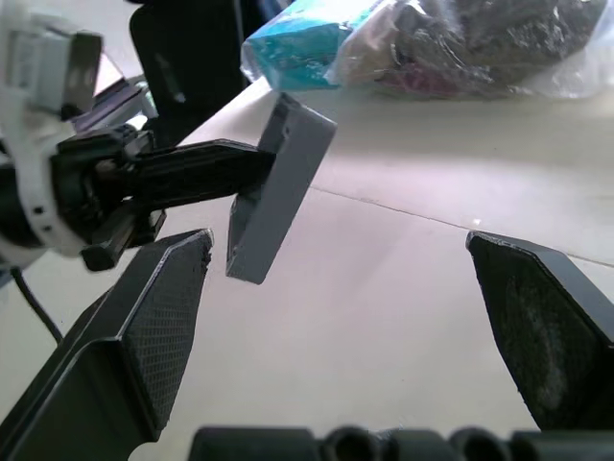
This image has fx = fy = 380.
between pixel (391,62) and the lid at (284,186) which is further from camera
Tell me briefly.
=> Pixel (391,62) is deeper.
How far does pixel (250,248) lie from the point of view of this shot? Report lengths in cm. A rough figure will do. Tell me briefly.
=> 19 centimeters from the camera.
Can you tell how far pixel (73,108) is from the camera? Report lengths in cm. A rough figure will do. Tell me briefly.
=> 18 centimeters from the camera.
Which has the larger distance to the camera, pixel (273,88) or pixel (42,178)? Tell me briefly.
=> The farther one is pixel (273,88).
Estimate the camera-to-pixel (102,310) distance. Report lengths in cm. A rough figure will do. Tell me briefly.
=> Its depth is about 6 centimeters.
